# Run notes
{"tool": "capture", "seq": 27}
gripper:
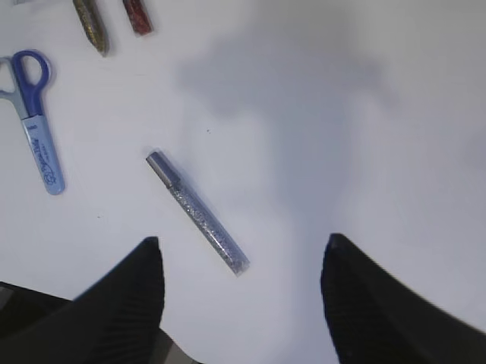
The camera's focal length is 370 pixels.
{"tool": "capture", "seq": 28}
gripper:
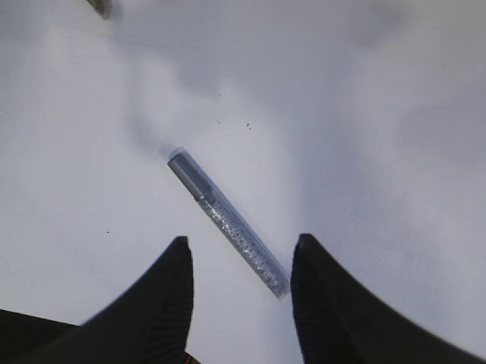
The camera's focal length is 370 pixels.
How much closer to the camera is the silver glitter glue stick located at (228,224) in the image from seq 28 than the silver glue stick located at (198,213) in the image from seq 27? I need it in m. 0.067
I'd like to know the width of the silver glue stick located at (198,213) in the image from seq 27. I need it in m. 0.018
